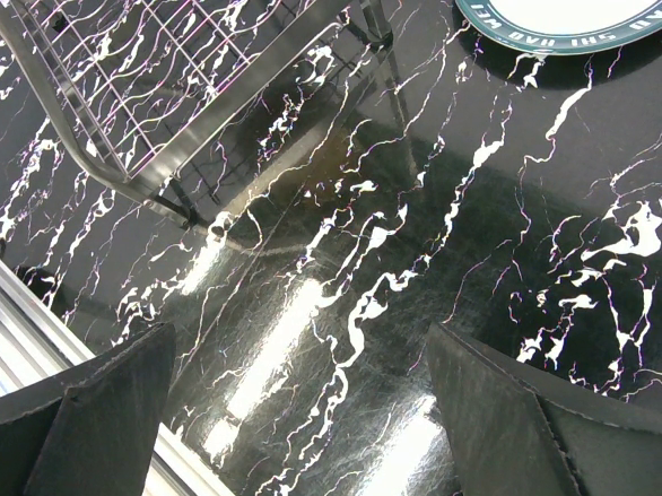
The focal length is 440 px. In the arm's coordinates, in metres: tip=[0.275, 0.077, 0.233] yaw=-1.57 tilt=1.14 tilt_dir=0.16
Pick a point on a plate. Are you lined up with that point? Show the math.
Plate: at (545, 27)
Spot straight below the gripper: (396, 363)
Gap right in the picture ~ 0.137 m
Gap up in the picture ~ 0.263 m
Picture right, in the arm's axes = (cos(yaw), sin(yaw)) = (cos(-1.57), sin(-1.57)) = (0.001, -1.000)
Picture up, in the arm's axes = (-sin(yaw), cos(yaw)) = (1.000, 0.001)
Move = gap right * picture right + gap up * picture up = 0.137 * (0.001, -1.000) + 0.263 * (1.000, 0.001) = (0.263, -0.137) m
New position = tip + move = (0.275, 0.077) + (0.263, -0.137) = (0.538, -0.060) m
Length of the move = sqrt(0.263**2 + (-0.137)**2) = 0.297 m
Lined up (within 0.02 m)? 0.297 >= 0.02, so no
